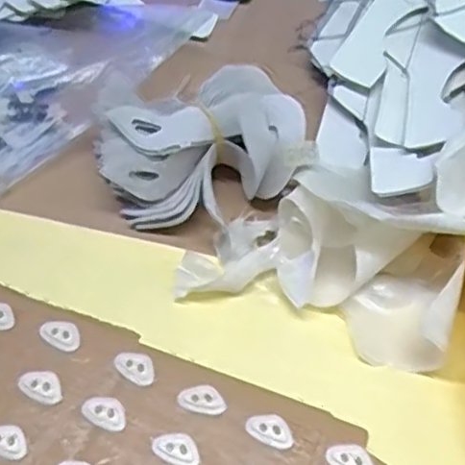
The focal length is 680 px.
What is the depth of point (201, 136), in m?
0.417
